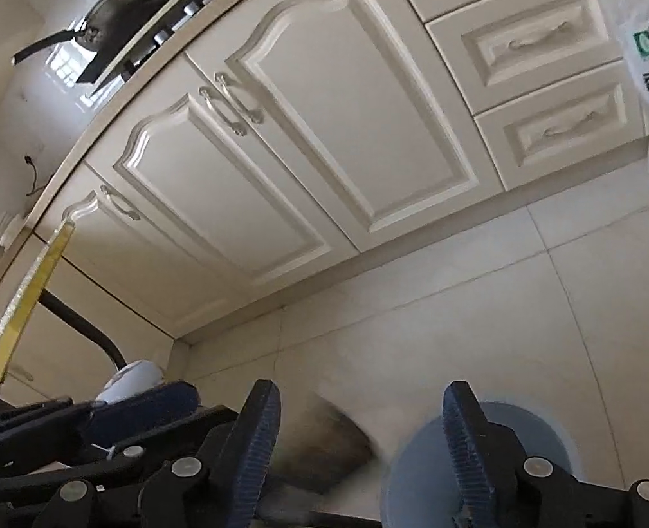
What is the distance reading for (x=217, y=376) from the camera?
121.2 cm

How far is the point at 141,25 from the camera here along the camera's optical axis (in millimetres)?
725

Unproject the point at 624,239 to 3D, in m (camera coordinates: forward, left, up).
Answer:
(0.673, -0.637, 0.066)

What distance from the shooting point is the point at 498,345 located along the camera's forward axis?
0.728m

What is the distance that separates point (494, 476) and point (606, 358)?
69.1 centimetres

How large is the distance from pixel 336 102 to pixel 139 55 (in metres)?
0.544

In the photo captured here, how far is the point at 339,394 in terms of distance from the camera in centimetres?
88.8

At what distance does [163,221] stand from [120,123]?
0.293 meters

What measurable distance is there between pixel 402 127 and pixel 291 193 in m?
0.293

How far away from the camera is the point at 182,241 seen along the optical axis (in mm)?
1024

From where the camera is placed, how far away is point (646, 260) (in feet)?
2.009

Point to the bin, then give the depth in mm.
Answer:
(425,495), 477 mm

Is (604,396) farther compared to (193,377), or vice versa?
(193,377)

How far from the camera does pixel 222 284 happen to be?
114.6 centimetres

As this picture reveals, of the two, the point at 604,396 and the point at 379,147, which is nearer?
the point at 604,396

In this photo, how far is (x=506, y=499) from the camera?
0.209 ft

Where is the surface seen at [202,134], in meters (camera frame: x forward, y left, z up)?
(0.791, 0.261, 0.278)

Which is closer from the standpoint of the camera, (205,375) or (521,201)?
(521,201)
